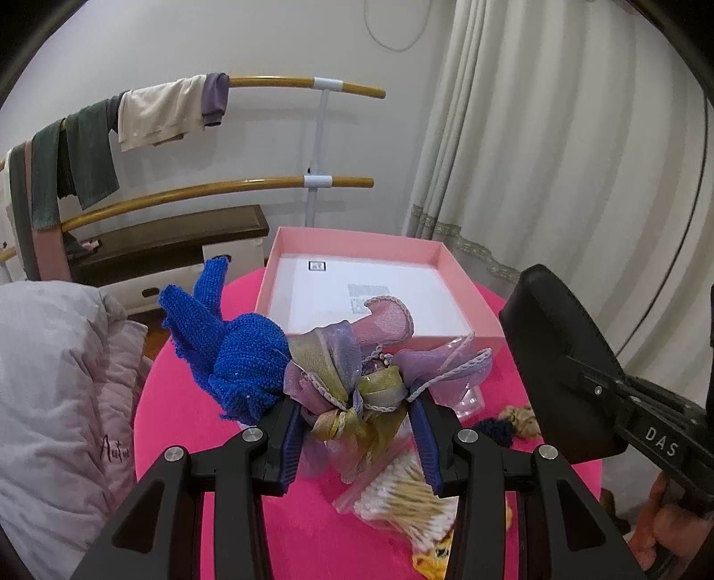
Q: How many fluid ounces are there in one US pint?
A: 16 fluid ounces
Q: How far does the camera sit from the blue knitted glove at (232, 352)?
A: around 3.8 inches
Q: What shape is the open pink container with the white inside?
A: Rectangular, with low sides
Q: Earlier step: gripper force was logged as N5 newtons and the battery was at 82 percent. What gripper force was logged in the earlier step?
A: The gripper force was logged as N5 newtons.
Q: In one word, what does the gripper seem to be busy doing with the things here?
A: Tidying
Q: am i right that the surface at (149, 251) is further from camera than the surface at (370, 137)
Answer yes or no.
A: no
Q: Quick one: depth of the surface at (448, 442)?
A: around 2.9 inches
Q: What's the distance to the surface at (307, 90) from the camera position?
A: around 36.6 inches
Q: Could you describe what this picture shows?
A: A black gripper is in front of a bright pink tabletop with a pink container, a blue knitted item, a gauzy pastel bundle and a bag of cotton swabs, with clothes on wooden rails and a pale curtain behind.
